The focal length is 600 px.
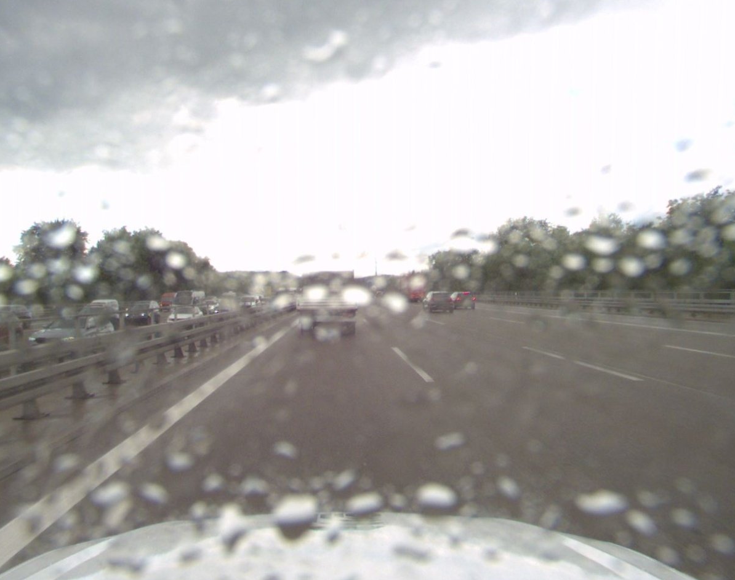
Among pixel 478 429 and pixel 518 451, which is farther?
pixel 478 429

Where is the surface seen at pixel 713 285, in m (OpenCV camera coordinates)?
(19.01, -0.24, 34.73)

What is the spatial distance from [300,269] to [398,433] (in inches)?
609

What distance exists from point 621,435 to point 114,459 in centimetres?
504

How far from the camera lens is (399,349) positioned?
15.9 meters

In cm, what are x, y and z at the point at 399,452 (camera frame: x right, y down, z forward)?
(27, 152, 570)

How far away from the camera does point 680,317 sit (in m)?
31.0

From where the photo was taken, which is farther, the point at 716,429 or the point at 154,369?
the point at 154,369

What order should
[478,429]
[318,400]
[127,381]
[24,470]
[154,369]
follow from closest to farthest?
[24,470] < [478,429] < [318,400] < [127,381] < [154,369]

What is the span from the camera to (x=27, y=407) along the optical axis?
6.78 m

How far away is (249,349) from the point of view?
53.1ft

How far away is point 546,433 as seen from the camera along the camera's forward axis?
6519mm

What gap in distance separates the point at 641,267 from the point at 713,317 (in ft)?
156

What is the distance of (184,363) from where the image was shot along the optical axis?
12.2 meters

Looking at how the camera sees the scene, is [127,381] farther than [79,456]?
Yes

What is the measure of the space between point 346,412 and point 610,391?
427 cm

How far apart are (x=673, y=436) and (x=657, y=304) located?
30.6 metres

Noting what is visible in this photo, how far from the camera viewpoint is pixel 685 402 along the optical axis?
837 cm

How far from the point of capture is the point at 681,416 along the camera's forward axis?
24.3 feet

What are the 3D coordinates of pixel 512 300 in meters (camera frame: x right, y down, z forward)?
(14.40, 1.07, 61.76)

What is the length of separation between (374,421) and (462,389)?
8.64ft

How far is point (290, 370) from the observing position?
1175cm

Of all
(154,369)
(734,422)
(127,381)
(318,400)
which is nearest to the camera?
(734,422)
